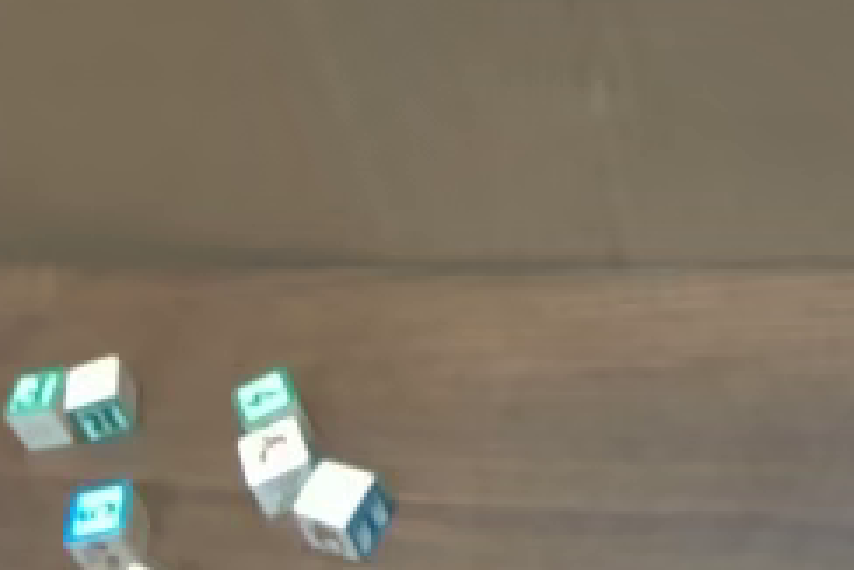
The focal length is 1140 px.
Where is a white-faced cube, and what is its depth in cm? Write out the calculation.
Position in the image: (341, 505)
Endpoints: (298, 494), (387, 524)
Span in the image = sqrt((387 - 298)**2 + (524 - 494)**2) = 94 px
Physical span ~ 4.4 cm
Depth = focal length * physical span / span in the image = 1140 * 4.4 / 94 = 53.4 cm
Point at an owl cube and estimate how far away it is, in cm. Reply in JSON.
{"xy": [110, 522], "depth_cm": 54.0}
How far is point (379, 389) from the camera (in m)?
0.608
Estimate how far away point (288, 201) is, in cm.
68.4
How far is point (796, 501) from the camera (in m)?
0.494
